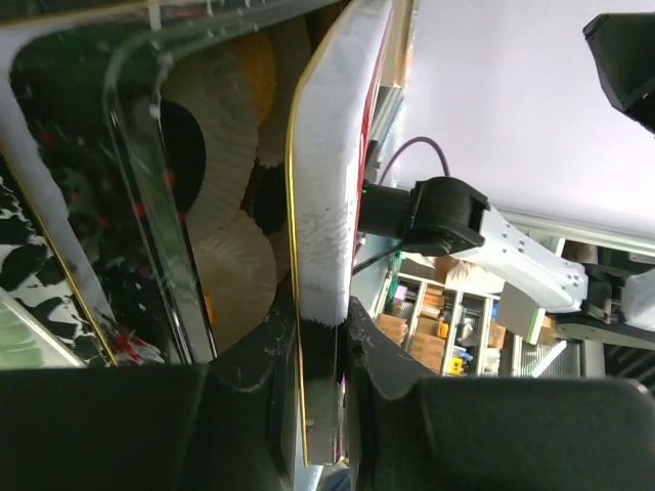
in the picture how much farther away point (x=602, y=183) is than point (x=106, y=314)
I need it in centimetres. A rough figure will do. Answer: 58 cm, approximately.
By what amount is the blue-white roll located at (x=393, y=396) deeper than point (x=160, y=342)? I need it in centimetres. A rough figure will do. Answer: I don't see the blue-white roll anywhere in the frame.
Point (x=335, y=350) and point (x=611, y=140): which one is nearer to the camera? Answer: Point (x=335, y=350) sits closer.
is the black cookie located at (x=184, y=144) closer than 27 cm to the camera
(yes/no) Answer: Yes
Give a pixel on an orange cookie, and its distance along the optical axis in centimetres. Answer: (x=258, y=62), 19 cm
